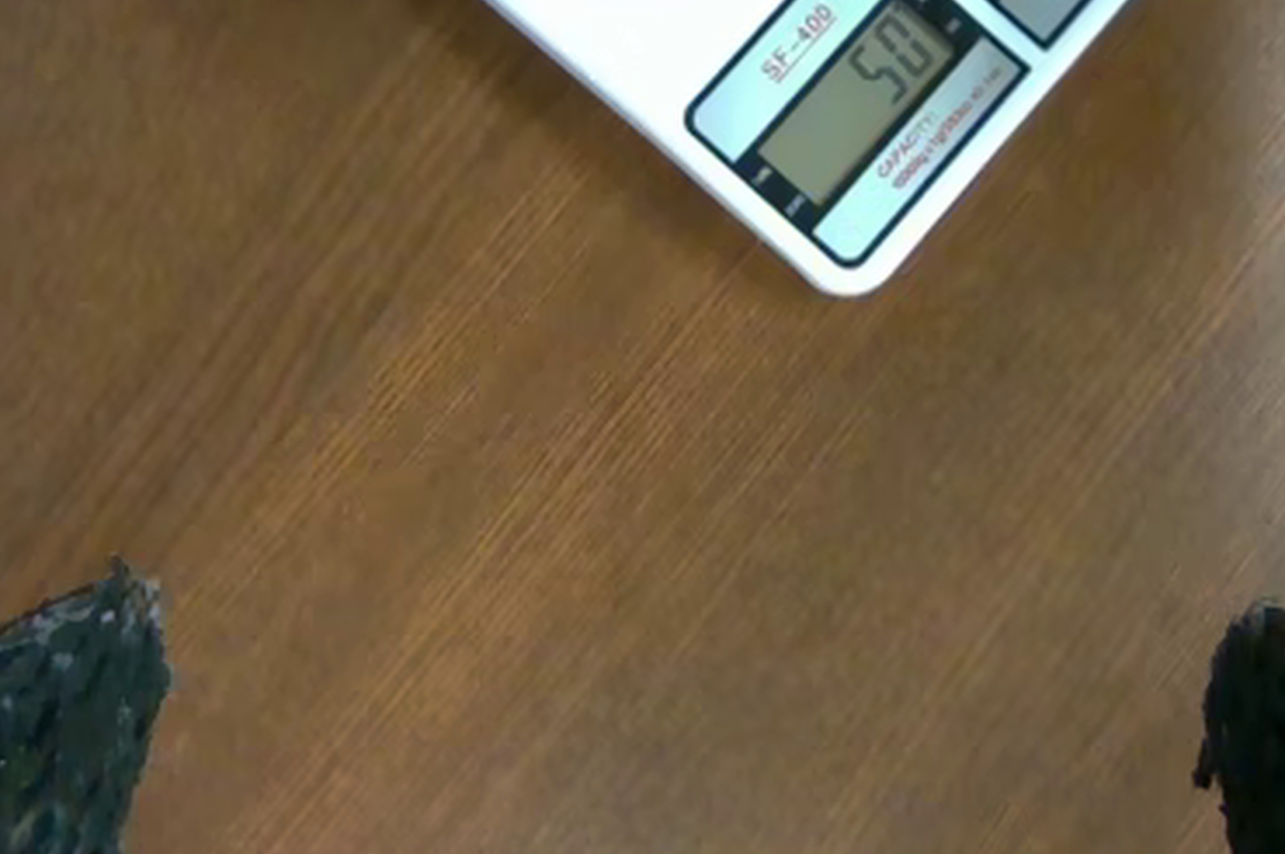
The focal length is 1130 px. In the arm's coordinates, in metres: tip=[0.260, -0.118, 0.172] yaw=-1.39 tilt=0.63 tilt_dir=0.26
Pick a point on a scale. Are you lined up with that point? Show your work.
Scale: pixel (828, 5)
Spot straight below the gripper: (741, 529)
Offset right in the picture ~ 0.022 m
Offset up in the picture ~ 0.126 m
Picture right, in the arm's axes = (cos(yaw), sin(yaw)) = (cos(-1.39), sin(-1.39)) = (0.180, -0.984)
Picture up, in the arm's axes = (-sin(yaw), cos(yaw)) = (0.984, 0.180)
Move = offset right * picture right + offset up * picture up = 0.022 * (0.180, -0.984) + 0.126 * (0.984, 0.180) = (0.128, 0.001) m
Target = tip + move = (0.260, -0.118) + (0.128, 0.001) = (0.388, -0.117) m
Length of the move = sqrt(0.128**2 + 0.001**2) = 0.128 m
Lined up (within 0.02 m)? 0.128 >= 0.02, so no
